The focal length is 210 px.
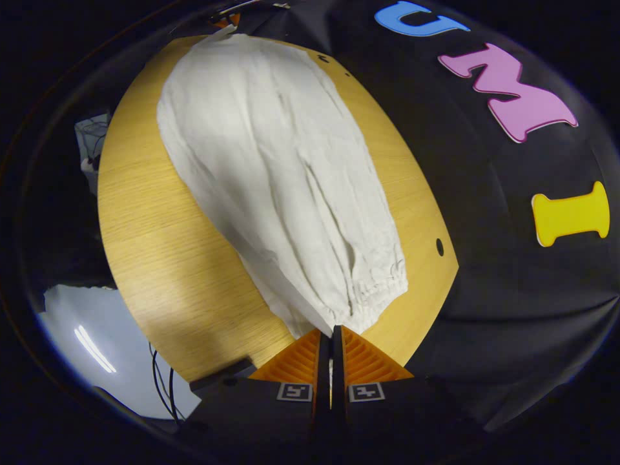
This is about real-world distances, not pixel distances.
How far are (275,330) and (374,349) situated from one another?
0.14m

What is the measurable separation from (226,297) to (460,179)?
2.298 ft

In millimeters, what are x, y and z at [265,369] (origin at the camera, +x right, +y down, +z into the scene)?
(-23, 76, 80)

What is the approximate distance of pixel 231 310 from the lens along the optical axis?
0.18 meters

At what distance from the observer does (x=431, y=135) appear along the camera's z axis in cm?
50.4

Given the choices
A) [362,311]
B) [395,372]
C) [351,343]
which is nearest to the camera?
[395,372]

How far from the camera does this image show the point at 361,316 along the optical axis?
0.874ft

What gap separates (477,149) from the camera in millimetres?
415

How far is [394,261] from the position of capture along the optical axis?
0.35 metres

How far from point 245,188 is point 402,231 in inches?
13.37

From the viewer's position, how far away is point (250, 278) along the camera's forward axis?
204mm

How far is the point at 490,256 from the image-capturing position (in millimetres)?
518

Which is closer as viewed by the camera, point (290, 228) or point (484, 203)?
point (290, 228)

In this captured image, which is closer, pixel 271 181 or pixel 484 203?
pixel 271 181

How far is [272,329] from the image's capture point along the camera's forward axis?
0.20 metres

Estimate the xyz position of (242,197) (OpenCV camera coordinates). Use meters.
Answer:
(-0.073, -0.042, 0.214)

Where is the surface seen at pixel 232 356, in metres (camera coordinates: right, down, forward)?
(-0.081, 0.140, 0.164)

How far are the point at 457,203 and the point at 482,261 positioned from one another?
261 mm

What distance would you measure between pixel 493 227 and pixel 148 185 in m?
0.83

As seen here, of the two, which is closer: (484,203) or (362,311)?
(362,311)

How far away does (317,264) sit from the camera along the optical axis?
237 millimetres

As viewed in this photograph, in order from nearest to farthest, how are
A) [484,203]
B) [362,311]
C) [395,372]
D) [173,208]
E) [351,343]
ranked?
1. [395,372]
2. [351,343]
3. [173,208]
4. [362,311]
5. [484,203]

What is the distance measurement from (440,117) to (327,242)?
1.879 ft
